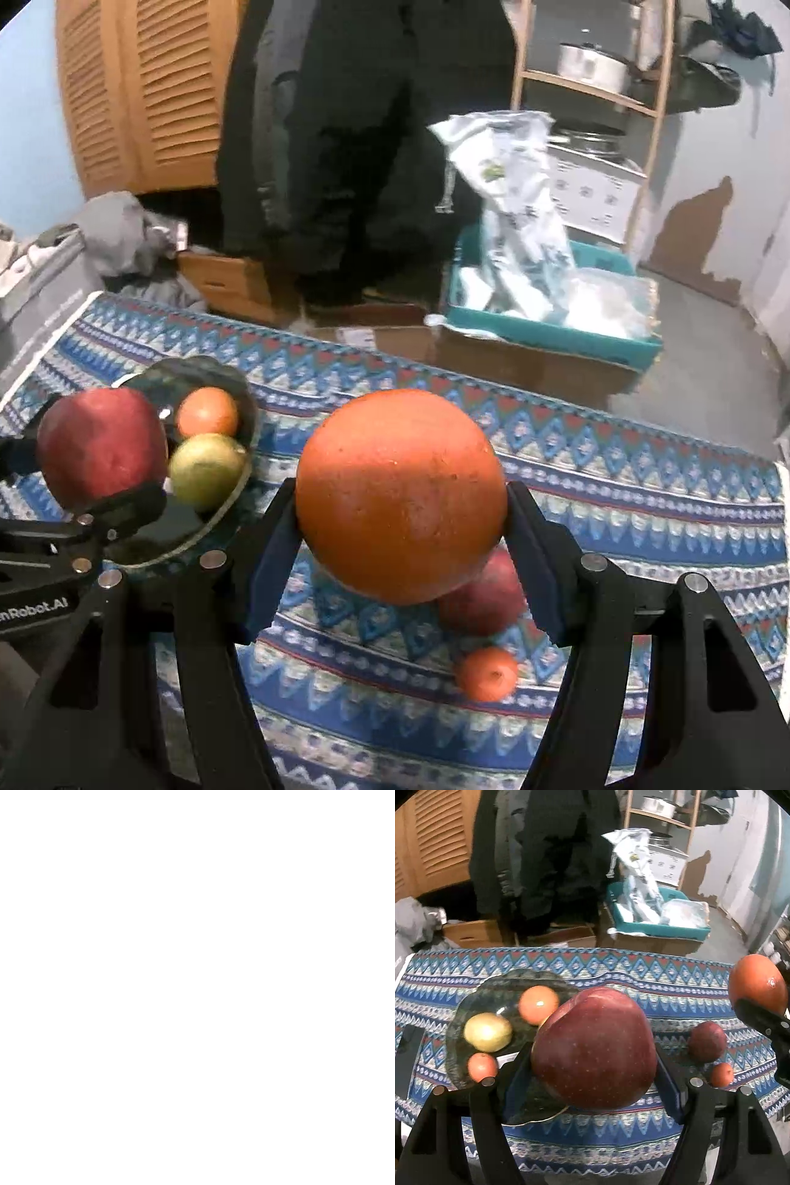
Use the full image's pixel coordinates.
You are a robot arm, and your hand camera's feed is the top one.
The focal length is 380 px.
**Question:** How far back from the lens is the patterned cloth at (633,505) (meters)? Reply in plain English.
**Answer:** Measured from the camera, the patterned cloth at (633,505) is 0.310 m away.

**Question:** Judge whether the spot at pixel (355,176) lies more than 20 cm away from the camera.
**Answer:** Yes.

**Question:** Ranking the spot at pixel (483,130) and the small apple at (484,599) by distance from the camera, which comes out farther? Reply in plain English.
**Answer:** Between the spot at pixel (483,130) and the small apple at (484,599), the object deeper in the scene is the spot at pixel (483,130).

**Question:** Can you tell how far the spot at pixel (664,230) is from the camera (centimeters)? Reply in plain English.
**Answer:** The spot at pixel (664,230) is at a depth of 119.4 cm.

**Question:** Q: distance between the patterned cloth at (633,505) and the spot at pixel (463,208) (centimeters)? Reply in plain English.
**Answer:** The real-world distance between the patterned cloth at (633,505) and the spot at pixel (463,208) is approximately 52.0 cm.

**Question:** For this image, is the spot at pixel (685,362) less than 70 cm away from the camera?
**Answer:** No.

